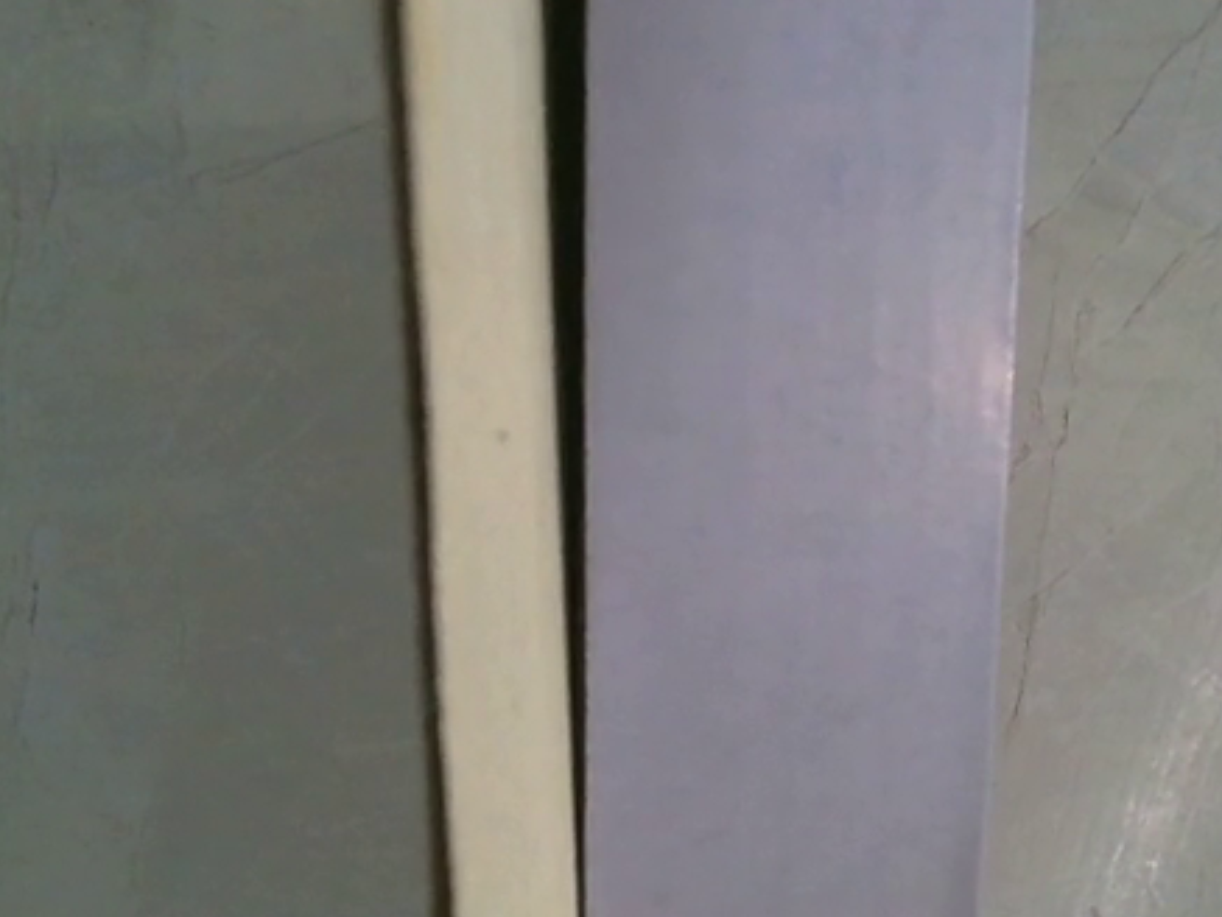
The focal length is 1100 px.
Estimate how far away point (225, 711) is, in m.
0.20
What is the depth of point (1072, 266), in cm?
19.4
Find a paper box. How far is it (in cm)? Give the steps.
Location: (806, 479)
Edges: (585, 589), (999, 589)
Size in pixels = 999 - 585 = 414 px
True size ≈ 2.4 cm
Distance = focal length × true size / size in pixels = 1100 × 2.4 / 414 = 6.4 cm
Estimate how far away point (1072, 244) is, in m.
0.19
